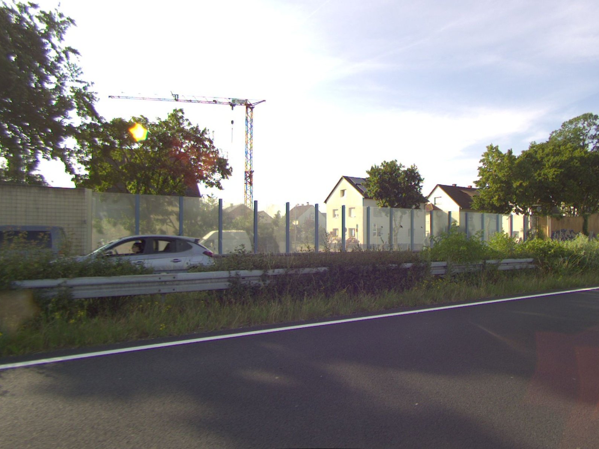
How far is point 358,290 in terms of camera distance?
7.70 meters

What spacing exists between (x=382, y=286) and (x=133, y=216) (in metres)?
14.4

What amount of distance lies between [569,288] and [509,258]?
1.77m

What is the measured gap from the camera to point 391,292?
7.56 metres

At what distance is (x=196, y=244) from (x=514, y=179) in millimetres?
32516

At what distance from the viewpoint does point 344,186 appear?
5201 centimetres

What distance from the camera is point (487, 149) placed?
37013mm

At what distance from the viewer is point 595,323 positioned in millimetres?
5677

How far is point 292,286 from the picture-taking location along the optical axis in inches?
285

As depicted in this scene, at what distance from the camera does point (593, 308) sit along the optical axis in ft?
22.3

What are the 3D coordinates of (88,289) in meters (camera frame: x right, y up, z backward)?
(-3.15, -0.94, -5.76)

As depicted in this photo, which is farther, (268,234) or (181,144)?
(268,234)

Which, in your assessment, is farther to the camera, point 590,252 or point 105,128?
point 105,128

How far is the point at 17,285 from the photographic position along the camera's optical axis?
532 cm

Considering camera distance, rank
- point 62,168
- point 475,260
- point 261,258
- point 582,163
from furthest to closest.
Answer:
point 582,163 > point 62,168 > point 475,260 > point 261,258

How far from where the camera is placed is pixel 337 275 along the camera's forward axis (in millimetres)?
7651

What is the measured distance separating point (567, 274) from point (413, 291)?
241 inches

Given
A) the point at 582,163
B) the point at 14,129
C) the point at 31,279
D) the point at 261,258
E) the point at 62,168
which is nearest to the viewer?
the point at 31,279

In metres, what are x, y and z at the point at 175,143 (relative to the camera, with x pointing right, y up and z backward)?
(-6.33, 4.01, -19.48)

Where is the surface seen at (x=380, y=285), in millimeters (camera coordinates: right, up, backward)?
(1822, -1320, -8163)

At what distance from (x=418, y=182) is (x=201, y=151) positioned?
18104mm

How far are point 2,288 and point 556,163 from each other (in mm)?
44392

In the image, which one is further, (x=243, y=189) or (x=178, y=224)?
(x=243, y=189)
